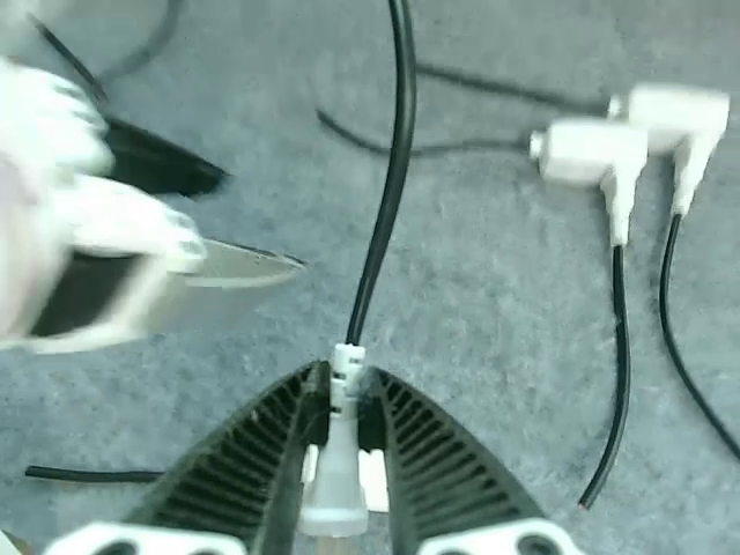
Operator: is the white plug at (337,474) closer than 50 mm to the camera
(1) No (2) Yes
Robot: (1) No
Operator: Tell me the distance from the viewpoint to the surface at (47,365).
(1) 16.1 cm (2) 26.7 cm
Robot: (2) 26.7 cm
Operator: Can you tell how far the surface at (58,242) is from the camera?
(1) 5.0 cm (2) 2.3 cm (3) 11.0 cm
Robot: (3) 11.0 cm
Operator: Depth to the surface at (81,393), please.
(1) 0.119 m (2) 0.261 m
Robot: (2) 0.261 m
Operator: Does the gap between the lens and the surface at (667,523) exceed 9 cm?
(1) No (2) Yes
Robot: (2) Yes
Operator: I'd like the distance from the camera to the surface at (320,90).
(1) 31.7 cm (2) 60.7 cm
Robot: (1) 31.7 cm
